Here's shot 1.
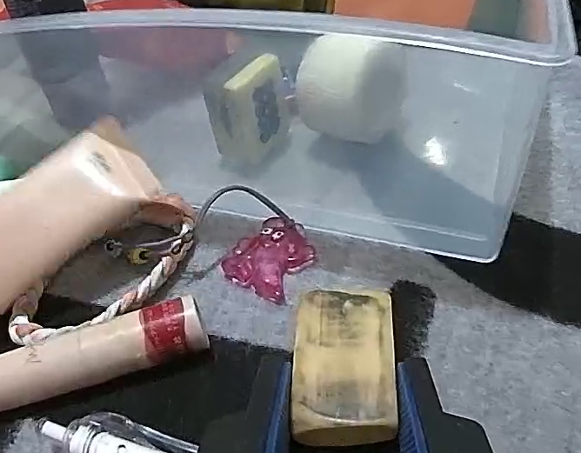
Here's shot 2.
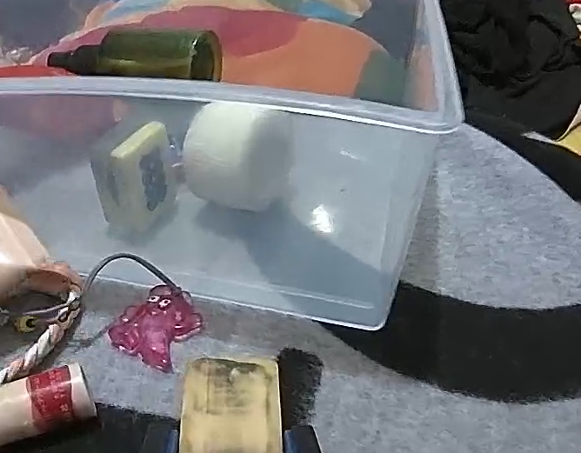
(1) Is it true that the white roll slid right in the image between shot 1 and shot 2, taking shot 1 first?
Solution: no
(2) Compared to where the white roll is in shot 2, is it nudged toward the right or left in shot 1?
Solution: right
